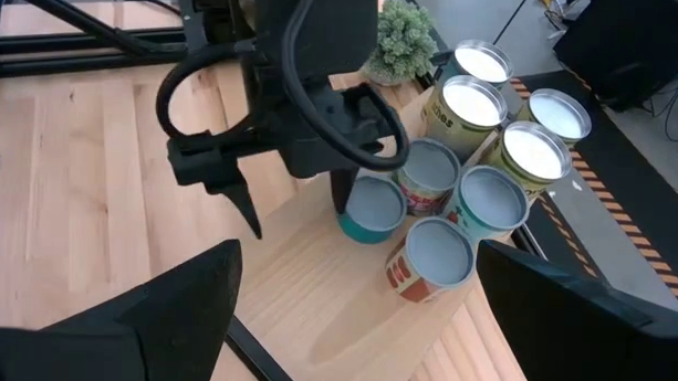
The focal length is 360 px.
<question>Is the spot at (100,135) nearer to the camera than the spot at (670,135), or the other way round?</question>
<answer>the spot at (100,135)</answer>
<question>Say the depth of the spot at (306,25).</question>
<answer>16.4 centimeters</answer>
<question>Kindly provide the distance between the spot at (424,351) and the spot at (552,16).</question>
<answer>307.1 centimeters</answer>
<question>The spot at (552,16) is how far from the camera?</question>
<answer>261.3 centimeters</answer>
